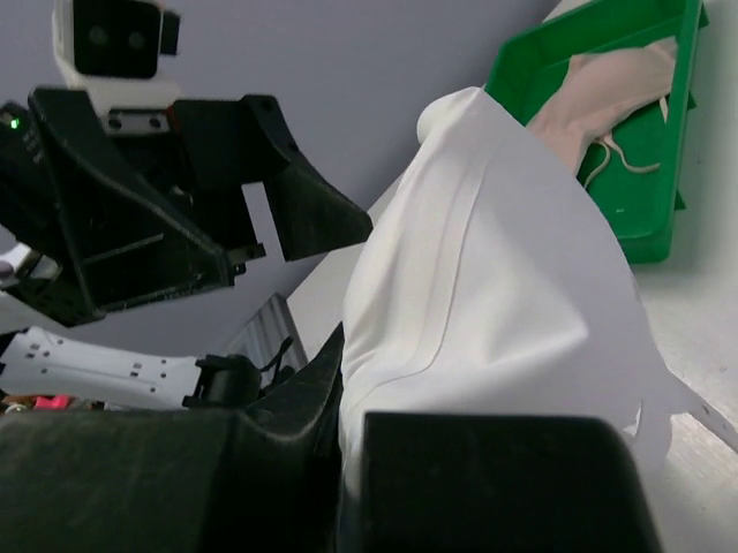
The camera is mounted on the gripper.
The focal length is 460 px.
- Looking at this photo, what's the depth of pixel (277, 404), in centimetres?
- It's about 7.9 cm away.
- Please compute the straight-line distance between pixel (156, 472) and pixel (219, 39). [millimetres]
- Around 710 mm.
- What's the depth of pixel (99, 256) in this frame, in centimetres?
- I'd estimate 19.4 cm.
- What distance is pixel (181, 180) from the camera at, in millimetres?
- The depth is 246 mm.
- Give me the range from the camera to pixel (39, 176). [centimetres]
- Its depth is about 24.4 cm.
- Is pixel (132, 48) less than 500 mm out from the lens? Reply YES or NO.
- YES.
